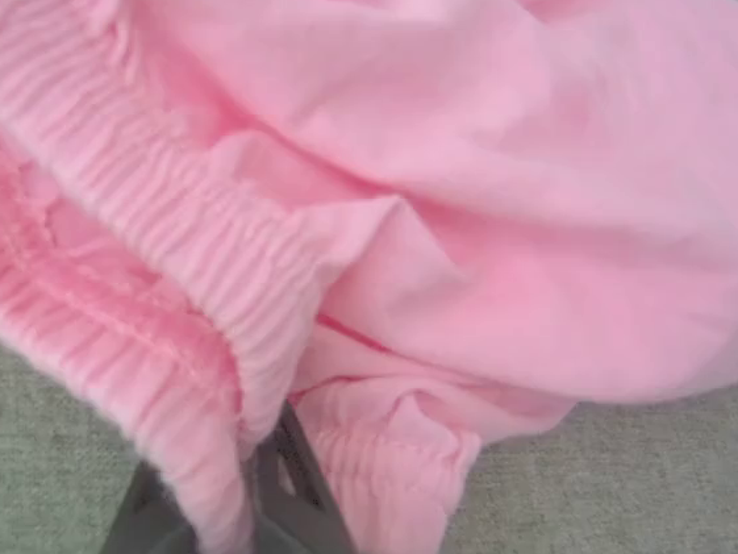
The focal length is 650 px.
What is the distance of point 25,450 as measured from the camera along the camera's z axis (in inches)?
3.76

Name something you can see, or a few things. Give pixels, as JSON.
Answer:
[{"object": "gathered waistband", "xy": [45, 192]}]

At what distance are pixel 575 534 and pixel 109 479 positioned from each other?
0.090 metres

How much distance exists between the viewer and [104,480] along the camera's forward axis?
99mm

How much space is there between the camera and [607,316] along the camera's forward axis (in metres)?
0.129

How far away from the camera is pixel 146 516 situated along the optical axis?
0.232 ft

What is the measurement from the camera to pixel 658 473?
0.493ft

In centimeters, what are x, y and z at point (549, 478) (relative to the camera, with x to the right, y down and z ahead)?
(3.6, 4.1, 13.7)

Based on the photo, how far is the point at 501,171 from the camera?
0.122m

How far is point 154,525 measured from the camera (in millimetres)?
70

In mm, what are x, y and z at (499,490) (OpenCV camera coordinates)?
(25, 42, 131)

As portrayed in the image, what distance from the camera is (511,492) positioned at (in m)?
0.132
